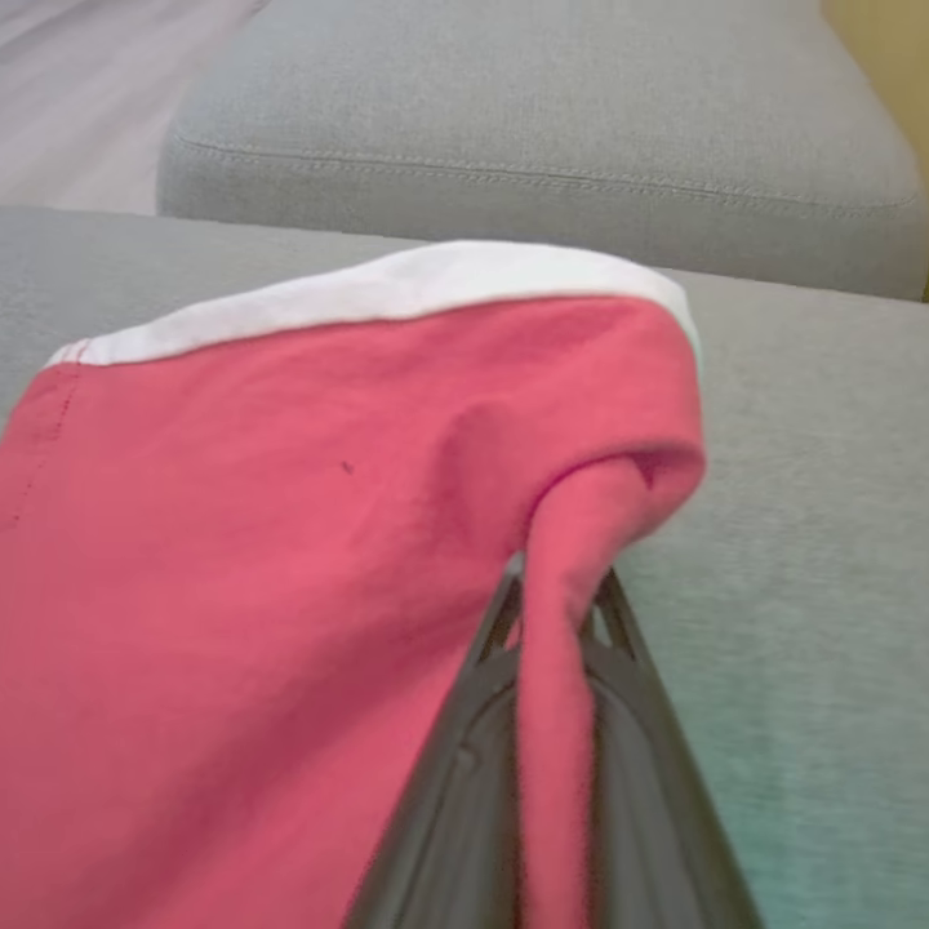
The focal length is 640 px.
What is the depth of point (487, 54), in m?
0.435
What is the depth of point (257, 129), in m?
0.401
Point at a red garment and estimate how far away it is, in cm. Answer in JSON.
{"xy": [253, 546], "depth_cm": 13.1}
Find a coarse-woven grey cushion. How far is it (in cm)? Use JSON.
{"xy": [654, 130], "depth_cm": 41.0}
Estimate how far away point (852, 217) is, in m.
0.416
